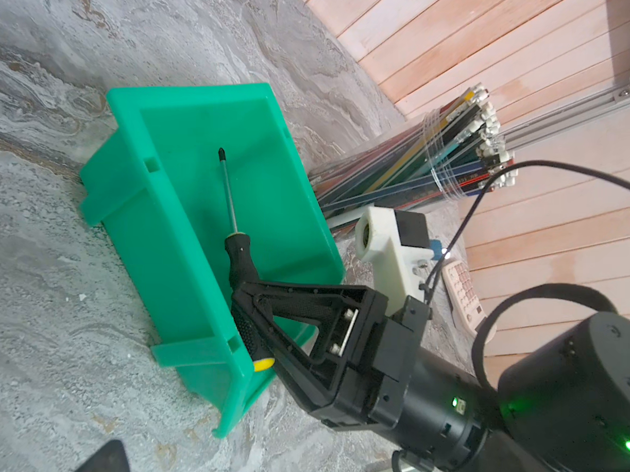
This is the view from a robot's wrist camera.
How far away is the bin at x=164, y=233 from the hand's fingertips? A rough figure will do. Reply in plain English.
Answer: 13 cm.
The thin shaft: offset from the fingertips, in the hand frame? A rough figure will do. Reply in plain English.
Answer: 6 cm left, 0 cm up and 19 cm forward to reach the thin shaft.
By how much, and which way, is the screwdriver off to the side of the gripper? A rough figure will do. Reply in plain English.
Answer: 4 cm left, more or less.
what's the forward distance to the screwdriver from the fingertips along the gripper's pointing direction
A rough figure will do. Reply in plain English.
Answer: 13 cm in the pointing direction.
